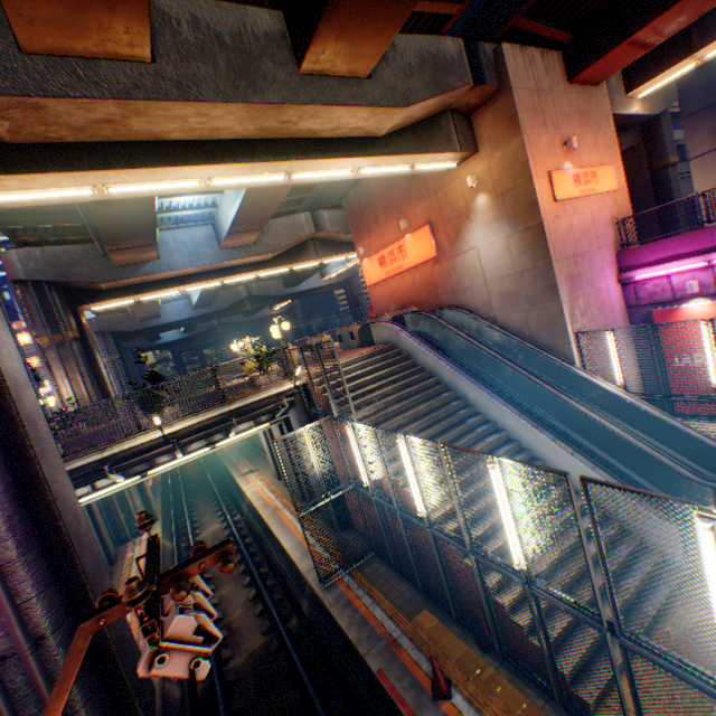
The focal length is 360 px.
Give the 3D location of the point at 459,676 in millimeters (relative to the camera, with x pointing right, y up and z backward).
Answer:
(2095, -6585, -7406)

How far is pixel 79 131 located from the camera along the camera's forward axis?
295 inches

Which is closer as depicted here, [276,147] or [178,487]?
[276,147]

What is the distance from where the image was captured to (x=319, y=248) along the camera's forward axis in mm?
25750

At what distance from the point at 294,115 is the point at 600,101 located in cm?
1373

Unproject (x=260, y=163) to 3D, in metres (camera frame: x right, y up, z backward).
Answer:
(-2.67, 5.29, -9.77)

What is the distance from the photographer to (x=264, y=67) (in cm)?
843

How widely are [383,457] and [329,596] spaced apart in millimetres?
5016

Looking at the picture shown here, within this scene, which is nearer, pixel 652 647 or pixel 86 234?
pixel 652 647

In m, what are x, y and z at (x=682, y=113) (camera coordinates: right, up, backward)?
(23.97, 18.03, -26.41)

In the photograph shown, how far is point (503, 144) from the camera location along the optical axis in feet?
42.4

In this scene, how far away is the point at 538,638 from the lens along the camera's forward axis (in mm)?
6250

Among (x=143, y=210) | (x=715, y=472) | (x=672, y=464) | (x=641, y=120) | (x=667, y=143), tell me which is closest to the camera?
(x=672, y=464)

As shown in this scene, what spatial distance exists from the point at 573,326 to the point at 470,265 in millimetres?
4897

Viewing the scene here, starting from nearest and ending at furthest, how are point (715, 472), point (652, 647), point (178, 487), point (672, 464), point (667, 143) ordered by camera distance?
point (652, 647) → point (672, 464) → point (715, 472) → point (667, 143) → point (178, 487)

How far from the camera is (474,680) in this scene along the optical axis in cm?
724

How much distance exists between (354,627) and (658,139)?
27239mm

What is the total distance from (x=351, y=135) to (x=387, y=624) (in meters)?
13.8

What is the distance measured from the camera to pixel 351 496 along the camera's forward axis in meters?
13.0

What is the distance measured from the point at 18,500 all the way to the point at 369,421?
26.7ft

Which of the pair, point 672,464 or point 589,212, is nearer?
point 672,464

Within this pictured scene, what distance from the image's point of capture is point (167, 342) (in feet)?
207

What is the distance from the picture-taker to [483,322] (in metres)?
15.5
